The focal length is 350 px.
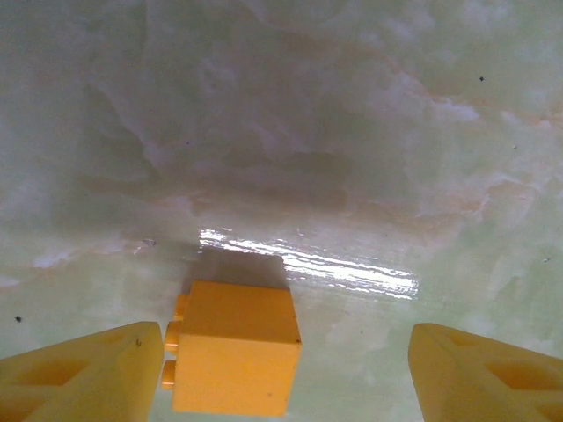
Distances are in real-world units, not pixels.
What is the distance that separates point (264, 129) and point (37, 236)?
0.290 feet

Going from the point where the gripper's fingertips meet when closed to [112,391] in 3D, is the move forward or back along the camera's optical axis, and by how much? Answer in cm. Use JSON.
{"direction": "back", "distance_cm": 2.7}

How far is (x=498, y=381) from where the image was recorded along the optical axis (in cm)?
6.1

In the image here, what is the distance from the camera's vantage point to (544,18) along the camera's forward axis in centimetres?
11.3

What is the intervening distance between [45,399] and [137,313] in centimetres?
8.1

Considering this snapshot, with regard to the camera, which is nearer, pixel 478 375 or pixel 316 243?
pixel 478 375

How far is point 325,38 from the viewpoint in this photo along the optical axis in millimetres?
109

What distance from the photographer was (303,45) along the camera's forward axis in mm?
109

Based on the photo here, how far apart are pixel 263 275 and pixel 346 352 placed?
5.4 cm

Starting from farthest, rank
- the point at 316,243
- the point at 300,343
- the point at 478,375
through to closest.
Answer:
the point at 316,243
the point at 300,343
the point at 478,375

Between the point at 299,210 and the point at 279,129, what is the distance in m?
0.030

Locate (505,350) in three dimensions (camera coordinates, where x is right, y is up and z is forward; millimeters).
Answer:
(48, -30, 73)

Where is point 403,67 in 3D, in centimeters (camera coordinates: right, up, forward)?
(4.0, 4.8, 11.4)

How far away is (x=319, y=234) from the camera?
0.131 metres

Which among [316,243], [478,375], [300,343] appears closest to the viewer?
[478,375]

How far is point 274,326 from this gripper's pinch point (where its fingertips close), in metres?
0.022

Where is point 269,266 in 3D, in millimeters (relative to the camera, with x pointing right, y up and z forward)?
(-5, -22, 134)

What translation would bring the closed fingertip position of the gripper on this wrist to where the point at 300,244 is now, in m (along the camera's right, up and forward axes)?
(0.006, 0.017, 0.037)

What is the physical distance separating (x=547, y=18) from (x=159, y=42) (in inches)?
4.95

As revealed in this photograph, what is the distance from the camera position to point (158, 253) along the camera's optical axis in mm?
127

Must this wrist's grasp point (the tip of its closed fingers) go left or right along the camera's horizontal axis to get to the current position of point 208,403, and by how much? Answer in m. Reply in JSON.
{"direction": "left", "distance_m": 0.026}

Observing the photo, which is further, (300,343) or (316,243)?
(316,243)

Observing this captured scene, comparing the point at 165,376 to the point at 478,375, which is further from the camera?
the point at 165,376

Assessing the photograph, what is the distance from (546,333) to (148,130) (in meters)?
0.192

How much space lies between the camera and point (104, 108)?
4.31 inches

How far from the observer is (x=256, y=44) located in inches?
4.24

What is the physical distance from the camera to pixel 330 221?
0.426 ft
